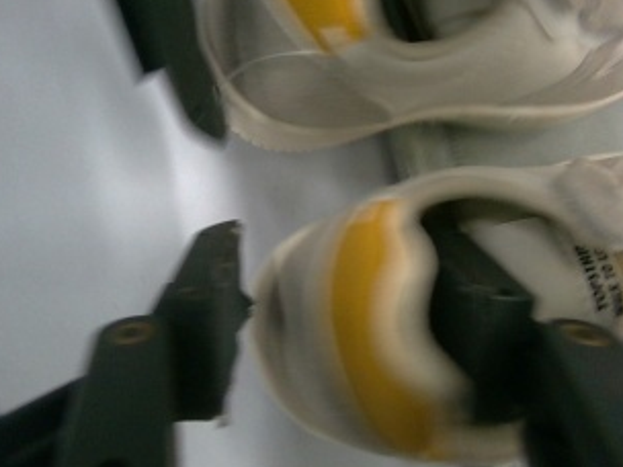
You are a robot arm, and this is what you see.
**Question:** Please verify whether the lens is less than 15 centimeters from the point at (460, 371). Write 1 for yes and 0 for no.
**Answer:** 1

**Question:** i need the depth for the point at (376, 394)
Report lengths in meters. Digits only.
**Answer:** 0.072

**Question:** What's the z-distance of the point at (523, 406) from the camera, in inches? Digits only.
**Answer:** 2.7

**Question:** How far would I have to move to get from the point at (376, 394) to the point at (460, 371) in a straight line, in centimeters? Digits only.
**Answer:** 1.4

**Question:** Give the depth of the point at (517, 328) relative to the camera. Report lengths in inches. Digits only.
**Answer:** 2.7

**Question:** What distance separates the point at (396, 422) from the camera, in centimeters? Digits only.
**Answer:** 7.2

